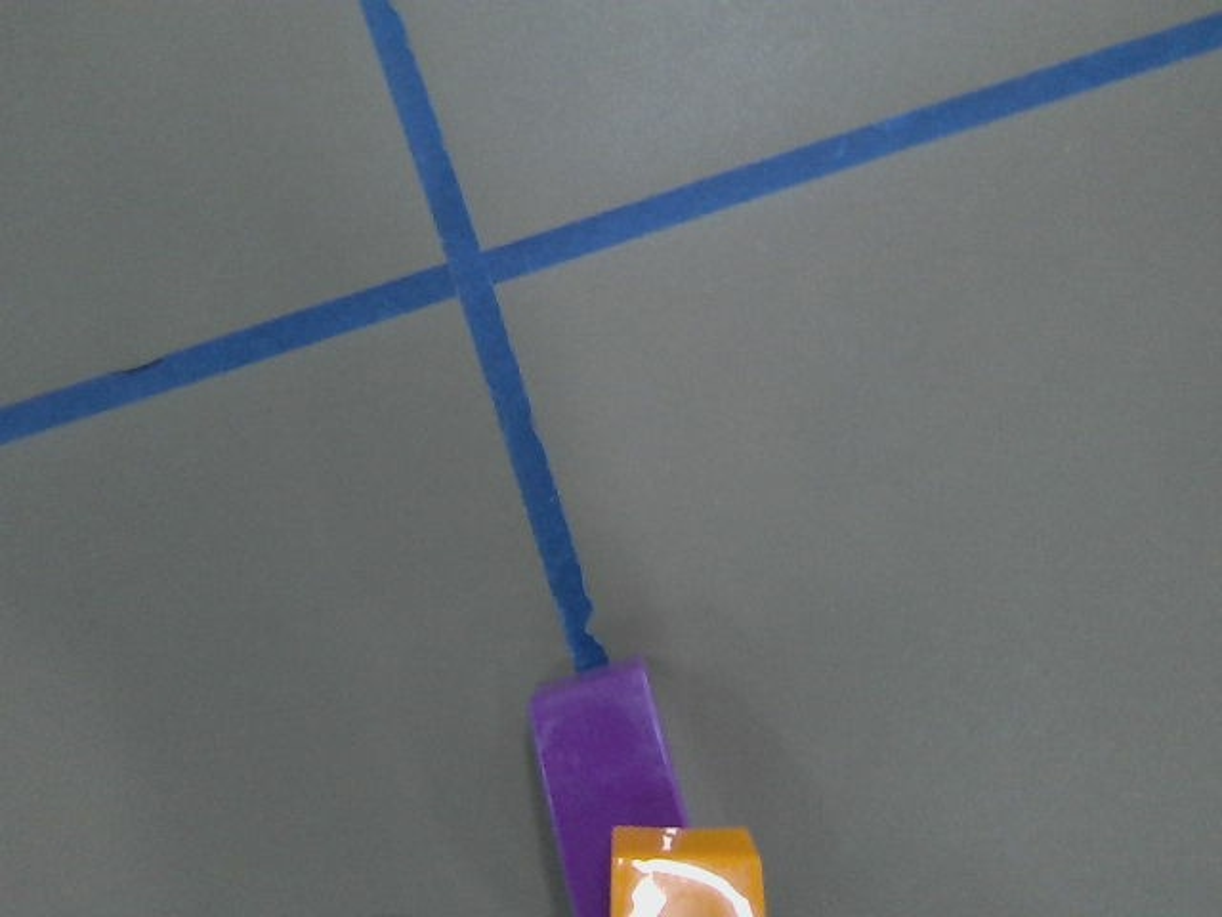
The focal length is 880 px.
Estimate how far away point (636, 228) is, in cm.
24.9
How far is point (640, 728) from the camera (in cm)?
21.9
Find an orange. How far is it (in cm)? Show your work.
Position in the image: (690, 875)
Edge pixels: (611, 872), (762, 872)
Apparent size = 762 − 611 = 151 px
True size ≈ 3.2 cm
Distance = focal length × true size / apparent size = 880 × 3.2 / 151 = 18.6 cm
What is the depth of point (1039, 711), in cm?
23.8
